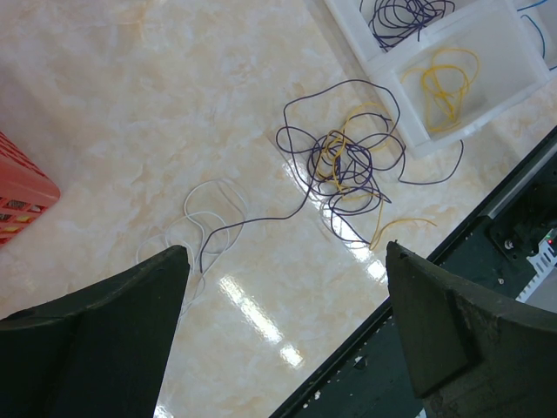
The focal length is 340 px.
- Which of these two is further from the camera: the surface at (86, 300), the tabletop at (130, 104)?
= tabletop at (130, 104)
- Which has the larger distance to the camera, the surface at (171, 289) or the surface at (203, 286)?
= surface at (203, 286)
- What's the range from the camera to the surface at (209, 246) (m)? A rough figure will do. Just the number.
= 0.39
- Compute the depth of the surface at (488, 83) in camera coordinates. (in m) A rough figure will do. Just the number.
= 0.47
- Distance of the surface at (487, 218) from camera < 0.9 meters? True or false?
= True.
